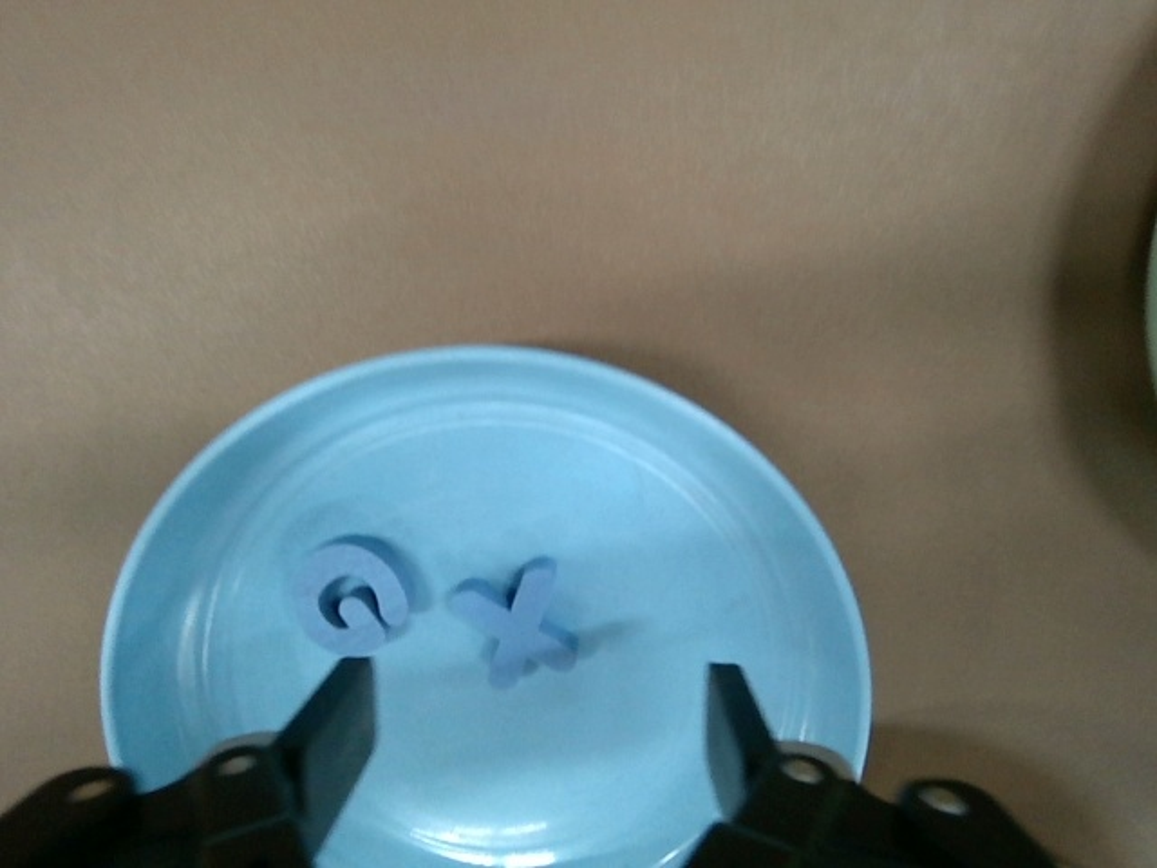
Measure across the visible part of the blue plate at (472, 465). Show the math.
True size ~ 18.1 cm
Edge pixels: (112, 607), (855, 607)
Size in pixels = 855 - 112 = 743 px
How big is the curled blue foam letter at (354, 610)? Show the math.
True size ~ 3.1 cm
Edge pixels: (324, 546), (373, 650)
Size in pixels = sqrt((373 - 324)**2 + (650 - 546)**2) = 115 px
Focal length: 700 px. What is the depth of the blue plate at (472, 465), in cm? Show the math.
Distance = focal length * true size / size in pixels = 700 * 18.1 / 743 = 17.1 cm
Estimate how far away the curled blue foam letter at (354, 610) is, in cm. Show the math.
Distance = focal length * true size / size in pixels = 700 * 3.1 / 115 = 18.9 cm
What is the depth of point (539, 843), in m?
0.21
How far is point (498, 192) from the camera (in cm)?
17.6
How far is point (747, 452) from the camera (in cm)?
16.1
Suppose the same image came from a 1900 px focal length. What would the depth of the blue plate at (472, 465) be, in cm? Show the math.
Distance = focal length * true size / size in pixels = 1900 * 18.1 / 743 = 46.3 cm
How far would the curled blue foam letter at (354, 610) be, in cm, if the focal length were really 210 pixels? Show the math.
Distance = focal length * true size / size in pixels = 210 * 3.1 / 115 = 5.7 cm
